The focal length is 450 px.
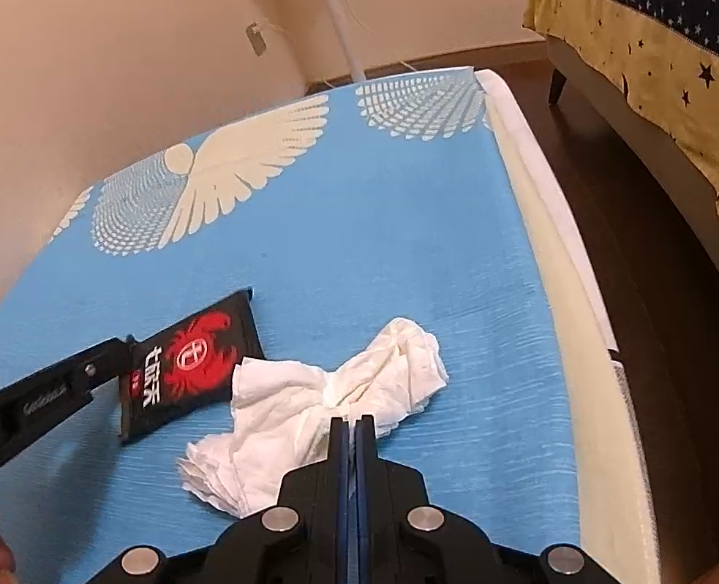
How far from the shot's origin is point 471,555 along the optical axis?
0.064 m

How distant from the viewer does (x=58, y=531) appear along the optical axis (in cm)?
15.3

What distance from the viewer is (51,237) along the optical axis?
41.0cm

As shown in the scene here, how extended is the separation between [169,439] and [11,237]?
0.366 m

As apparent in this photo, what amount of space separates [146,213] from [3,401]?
267 millimetres

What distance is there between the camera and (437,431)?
0.138 m

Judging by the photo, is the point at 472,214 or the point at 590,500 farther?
the point at 472,214

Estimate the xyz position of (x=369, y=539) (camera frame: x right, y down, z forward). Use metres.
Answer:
(0.002, 0.046, 0.074)

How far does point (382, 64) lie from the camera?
1.303 meters

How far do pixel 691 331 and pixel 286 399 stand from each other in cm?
61.9

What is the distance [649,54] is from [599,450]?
0.531 meters

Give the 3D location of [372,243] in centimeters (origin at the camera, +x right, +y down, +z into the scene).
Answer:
(0.6, -2.3, 21.8)

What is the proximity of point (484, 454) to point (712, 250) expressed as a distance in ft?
1.422

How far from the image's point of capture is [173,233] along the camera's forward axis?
1.029 feet

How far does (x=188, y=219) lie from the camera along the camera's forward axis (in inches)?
12.62

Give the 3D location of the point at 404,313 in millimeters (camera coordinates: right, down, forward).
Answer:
(18, 8, 179)

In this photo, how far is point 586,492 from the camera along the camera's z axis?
0.105 metres

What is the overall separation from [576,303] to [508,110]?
18.6 centimetres

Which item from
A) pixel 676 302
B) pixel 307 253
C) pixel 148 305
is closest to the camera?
pixel 307 253

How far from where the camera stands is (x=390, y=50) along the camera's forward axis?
1272mm

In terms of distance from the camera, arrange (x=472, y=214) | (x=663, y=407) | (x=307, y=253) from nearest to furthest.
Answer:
(x=472, y=214)
(x=307, y=253)
(x=663, y=407)

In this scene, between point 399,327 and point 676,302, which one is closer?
point 399,327

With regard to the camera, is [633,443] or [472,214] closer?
[633,443]
